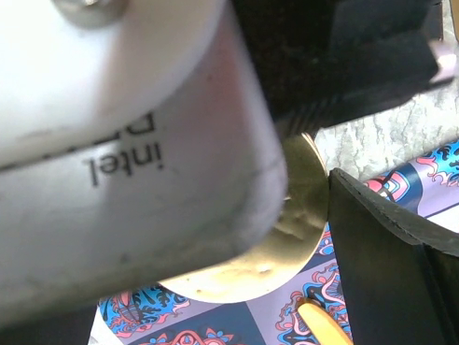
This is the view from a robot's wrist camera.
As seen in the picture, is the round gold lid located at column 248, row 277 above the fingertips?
No.
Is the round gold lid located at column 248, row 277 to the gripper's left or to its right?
Looks like right.
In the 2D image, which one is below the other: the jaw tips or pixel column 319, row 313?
In the 2D image, pixel column 319, row 313 is below the jaw tips.
